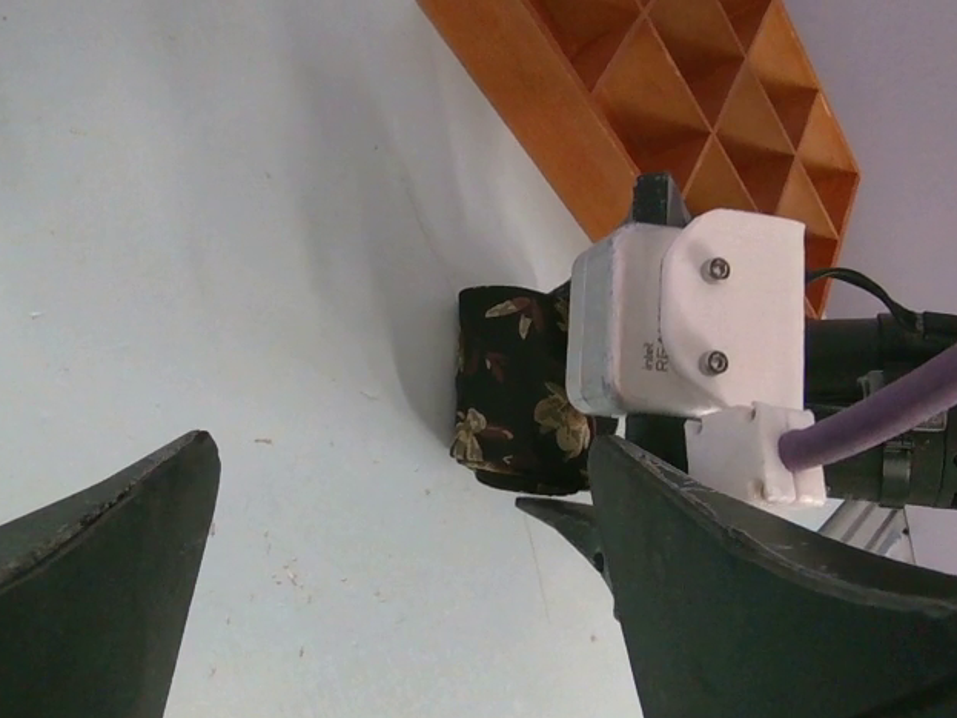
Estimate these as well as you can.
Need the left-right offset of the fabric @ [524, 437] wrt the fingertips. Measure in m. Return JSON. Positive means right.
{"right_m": 0.049}
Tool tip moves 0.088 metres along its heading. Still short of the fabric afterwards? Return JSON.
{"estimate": false}
